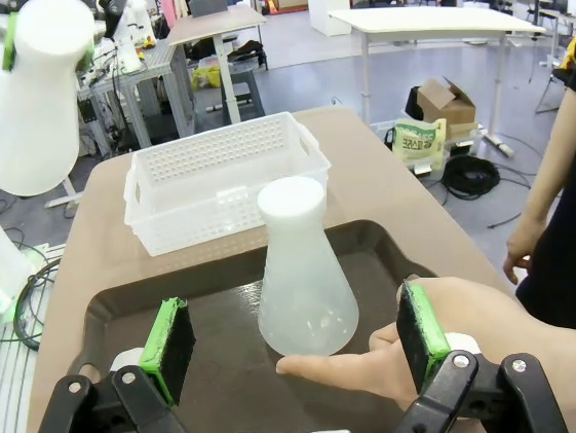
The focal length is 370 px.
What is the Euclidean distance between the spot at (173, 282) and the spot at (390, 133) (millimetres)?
~1869 mm
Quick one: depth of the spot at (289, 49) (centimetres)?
~466.4 cm
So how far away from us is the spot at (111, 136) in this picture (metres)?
~2.508 m
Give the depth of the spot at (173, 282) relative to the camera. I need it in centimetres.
~43.0 cm
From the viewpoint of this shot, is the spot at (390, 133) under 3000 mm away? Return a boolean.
true
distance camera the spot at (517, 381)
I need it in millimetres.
~75 mm
